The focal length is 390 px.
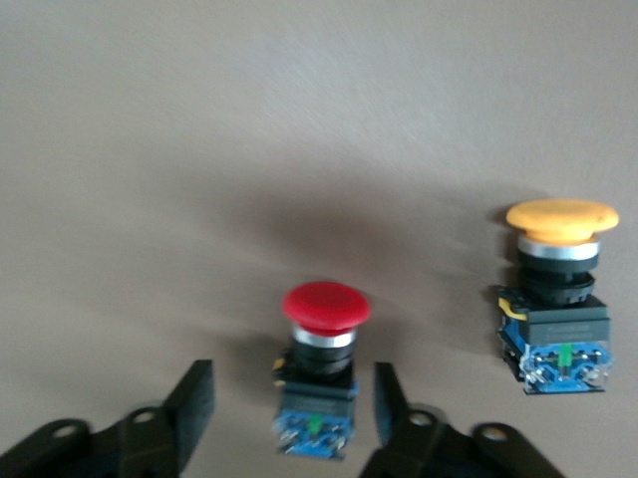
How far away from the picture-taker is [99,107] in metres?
0.181

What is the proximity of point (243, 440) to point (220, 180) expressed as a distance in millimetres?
145

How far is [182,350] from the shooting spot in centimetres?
20.6

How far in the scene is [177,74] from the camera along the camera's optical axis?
0.175 m

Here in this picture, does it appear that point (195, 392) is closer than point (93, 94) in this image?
Yes

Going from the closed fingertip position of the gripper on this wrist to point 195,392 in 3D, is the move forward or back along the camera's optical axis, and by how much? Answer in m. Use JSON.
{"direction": "back", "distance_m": 0.030}

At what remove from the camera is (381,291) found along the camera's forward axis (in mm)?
190

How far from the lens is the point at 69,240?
19.7 centimetres

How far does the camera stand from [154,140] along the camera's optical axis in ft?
0.599

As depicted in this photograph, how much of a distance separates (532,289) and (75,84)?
22.7cm

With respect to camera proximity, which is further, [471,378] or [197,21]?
[471,378]

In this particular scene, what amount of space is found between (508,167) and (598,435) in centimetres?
14.8

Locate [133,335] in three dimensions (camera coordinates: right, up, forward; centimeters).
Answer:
(-10.1, -5.1, 20.6)

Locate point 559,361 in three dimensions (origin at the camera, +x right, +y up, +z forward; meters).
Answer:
(0.101, -0.051, 0.162)

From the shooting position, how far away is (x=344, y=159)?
7.00 inches

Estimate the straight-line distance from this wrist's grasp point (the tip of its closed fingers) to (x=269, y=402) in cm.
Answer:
5.7

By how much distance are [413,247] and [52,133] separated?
0.601 feet

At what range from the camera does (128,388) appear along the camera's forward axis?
21.4cm

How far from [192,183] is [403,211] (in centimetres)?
10.1

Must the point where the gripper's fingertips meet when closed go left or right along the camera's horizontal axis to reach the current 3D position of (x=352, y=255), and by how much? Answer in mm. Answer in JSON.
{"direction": "right", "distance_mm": 26}

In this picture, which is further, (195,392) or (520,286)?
(520,286)

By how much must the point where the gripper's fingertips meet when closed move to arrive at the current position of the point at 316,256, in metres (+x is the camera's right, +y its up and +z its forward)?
(0.008, 0.052, 0.025)

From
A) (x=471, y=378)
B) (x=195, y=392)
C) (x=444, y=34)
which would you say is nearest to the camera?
(x=195, y=392)

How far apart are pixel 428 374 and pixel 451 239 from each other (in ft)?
0.236

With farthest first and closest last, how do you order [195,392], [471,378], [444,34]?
[471,378]
[444,34]
[195,392]

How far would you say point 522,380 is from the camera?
17.3 cm

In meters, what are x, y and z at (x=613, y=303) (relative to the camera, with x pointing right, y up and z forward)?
(0.139, -0.030, 0.182)
